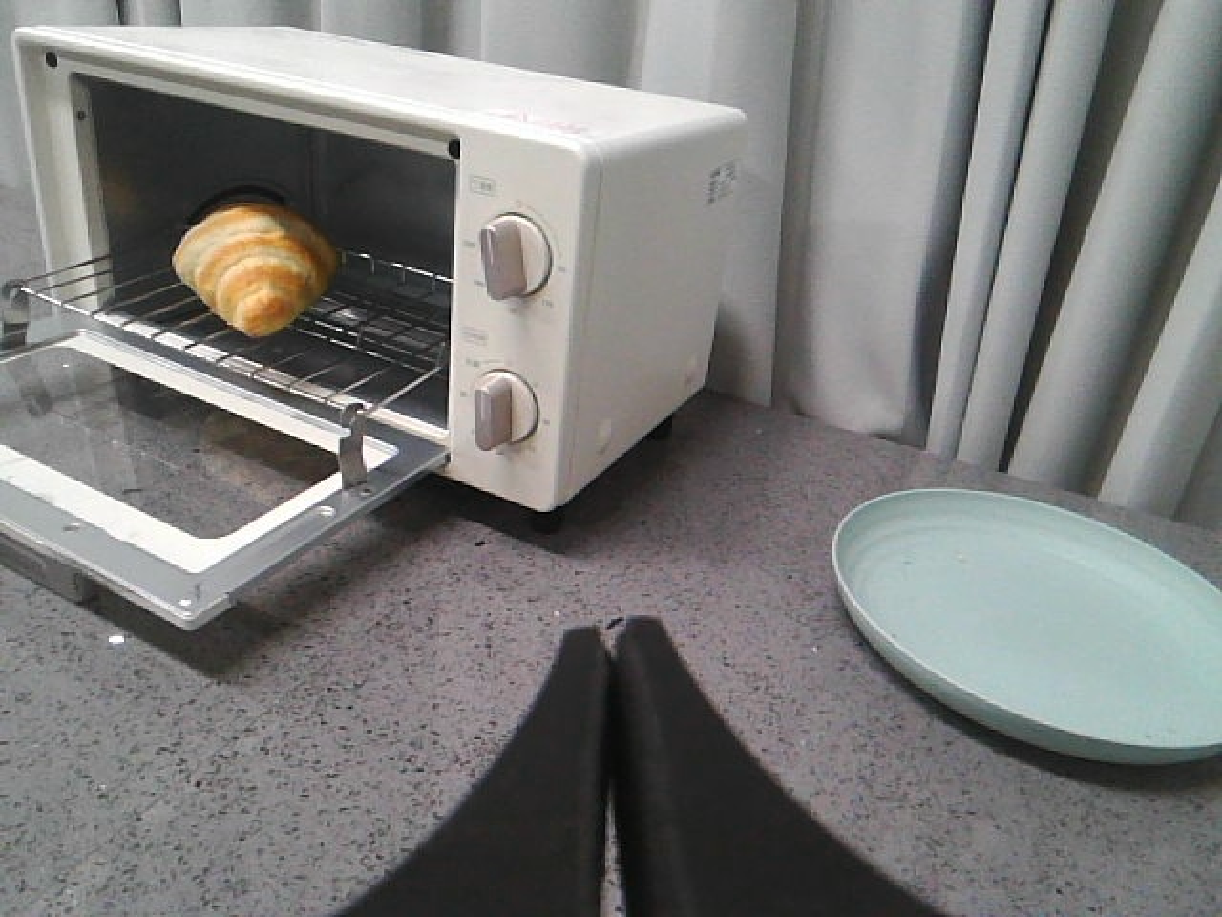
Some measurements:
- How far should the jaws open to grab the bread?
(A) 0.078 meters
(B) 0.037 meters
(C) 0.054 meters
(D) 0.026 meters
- (A)
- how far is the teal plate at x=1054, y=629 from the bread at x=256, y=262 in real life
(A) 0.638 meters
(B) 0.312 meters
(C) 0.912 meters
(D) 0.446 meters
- (D)
